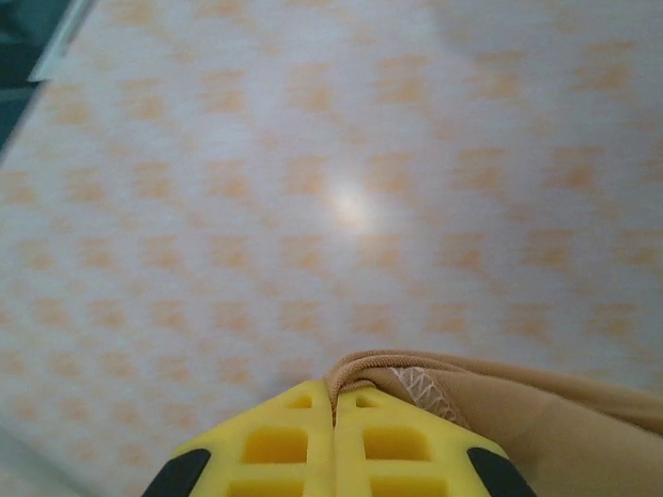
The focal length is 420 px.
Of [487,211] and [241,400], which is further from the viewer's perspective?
[241,400]

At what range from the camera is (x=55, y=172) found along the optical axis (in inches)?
20.45

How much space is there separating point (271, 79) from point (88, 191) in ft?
0.914

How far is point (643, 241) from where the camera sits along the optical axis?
44.0cm

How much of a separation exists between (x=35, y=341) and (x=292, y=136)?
0.521 meters

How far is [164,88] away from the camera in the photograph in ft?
1.496

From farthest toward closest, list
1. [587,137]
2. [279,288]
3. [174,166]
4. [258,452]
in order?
[279,288] > [174,166] > [587,137] > [258,452]

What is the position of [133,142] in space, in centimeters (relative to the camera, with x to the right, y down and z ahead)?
(-23.2, -12.4, 48.7)

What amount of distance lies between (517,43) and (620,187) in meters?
0.183

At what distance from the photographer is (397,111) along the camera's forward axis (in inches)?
16.87

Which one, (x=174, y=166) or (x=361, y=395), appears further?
(x=174, y=166)

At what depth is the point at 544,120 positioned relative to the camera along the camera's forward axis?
0.410m

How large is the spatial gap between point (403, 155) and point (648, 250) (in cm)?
28.4

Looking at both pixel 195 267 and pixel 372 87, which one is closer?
pixel 372 87

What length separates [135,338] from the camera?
606mm

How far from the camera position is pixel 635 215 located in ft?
1.415

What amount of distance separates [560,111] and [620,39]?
7.5cm

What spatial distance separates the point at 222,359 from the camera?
0.596m

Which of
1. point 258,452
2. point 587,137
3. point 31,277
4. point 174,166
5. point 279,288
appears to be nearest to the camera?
point 258,452

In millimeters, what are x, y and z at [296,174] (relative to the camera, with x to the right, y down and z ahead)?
(-39, -83, 473)

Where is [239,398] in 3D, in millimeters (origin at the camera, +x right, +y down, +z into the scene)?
(-137, 221, 620)

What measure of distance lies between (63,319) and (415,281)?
510mm

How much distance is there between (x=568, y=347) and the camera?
503mm
